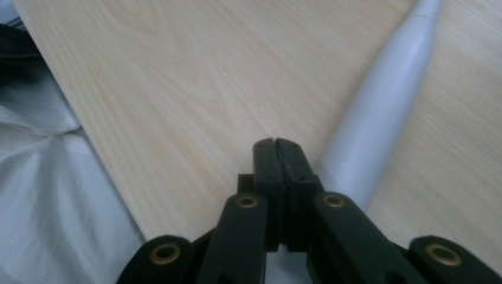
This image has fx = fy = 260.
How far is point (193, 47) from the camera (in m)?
0.157
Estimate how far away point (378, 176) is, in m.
0.118
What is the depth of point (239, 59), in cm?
15.2
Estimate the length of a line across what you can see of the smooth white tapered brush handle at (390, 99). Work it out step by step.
Real span ≈ 2.6 cm
Edge pixels: (362, 84), (410, 109)
Span in the image = √((410 - 362)² + (109 - 84)²) = 54 px
